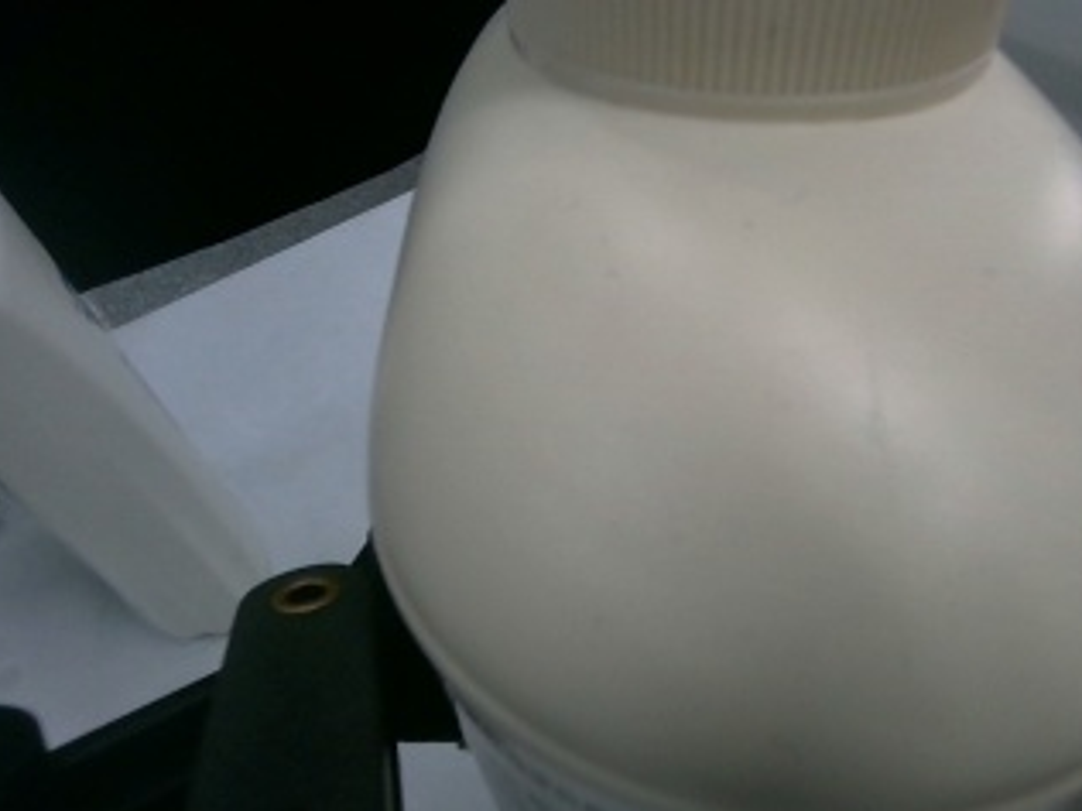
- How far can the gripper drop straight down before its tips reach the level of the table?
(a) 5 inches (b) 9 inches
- b
